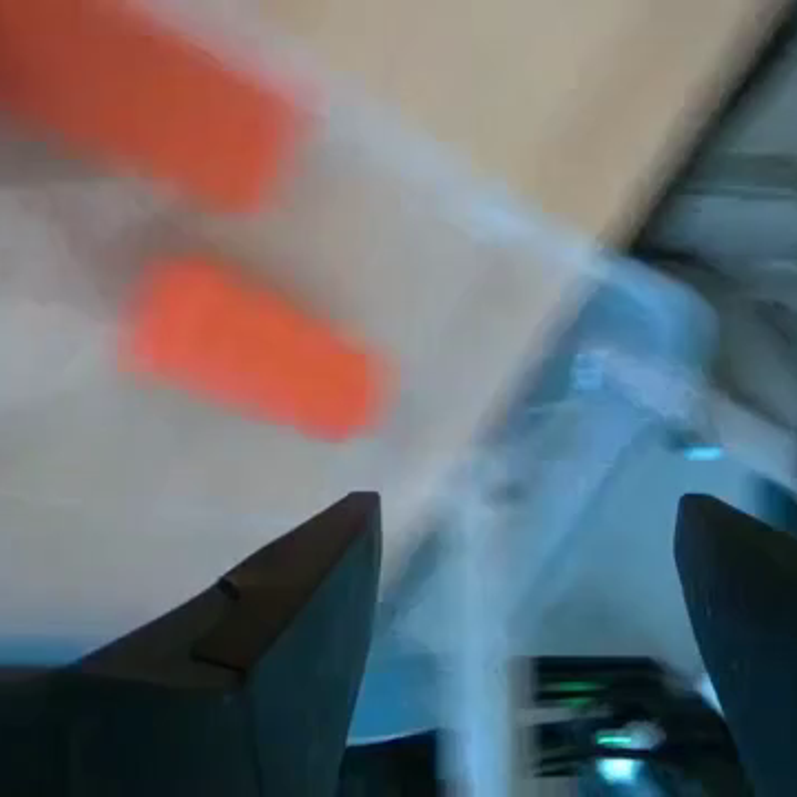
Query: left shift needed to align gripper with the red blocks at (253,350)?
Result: Yep.
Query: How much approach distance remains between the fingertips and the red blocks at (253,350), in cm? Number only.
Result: 9.8
